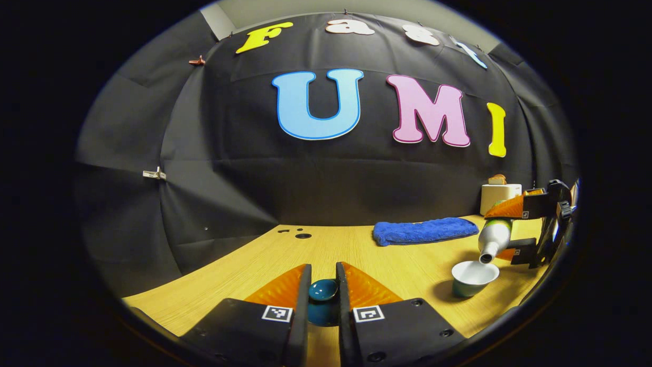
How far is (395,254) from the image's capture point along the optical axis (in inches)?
14.12

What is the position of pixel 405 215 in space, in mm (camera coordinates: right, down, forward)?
(315, 141, 604)

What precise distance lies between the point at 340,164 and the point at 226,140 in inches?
18.85

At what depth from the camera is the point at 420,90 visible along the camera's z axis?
1.648ft

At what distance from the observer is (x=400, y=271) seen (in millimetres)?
271

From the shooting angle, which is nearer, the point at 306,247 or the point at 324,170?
the point at 306,247

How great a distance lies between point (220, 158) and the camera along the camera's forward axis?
598 mm

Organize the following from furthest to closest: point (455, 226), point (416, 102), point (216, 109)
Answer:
point (216, 109) → point (416, 102) → point (455, 226)

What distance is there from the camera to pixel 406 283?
0.22 metres

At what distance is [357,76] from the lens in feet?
1.71

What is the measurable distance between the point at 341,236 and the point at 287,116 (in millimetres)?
511

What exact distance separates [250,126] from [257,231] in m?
0.49

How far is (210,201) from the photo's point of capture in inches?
22.47

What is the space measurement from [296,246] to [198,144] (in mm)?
616

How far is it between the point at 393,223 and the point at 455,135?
48.2 centimetres

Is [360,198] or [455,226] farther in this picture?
[360,198]

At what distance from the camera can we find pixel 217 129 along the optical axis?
577 mm

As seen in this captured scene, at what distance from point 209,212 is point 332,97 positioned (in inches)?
27.38

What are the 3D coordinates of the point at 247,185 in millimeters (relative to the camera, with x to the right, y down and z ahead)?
(-312, 7, 620)

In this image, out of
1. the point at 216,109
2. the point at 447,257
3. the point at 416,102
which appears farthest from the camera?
the point at 216,109

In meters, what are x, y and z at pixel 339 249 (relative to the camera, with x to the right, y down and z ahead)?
(0.037, 0.199, 0.416)

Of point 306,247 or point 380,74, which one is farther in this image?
point 380,74

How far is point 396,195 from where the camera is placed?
59.4 centimetres
